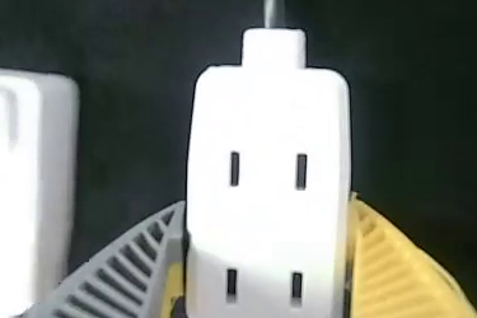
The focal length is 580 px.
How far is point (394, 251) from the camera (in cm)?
9.9
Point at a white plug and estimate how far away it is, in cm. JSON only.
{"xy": [270, 136], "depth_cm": 10.2}
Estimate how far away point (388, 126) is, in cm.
12.0
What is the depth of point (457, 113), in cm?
11.8
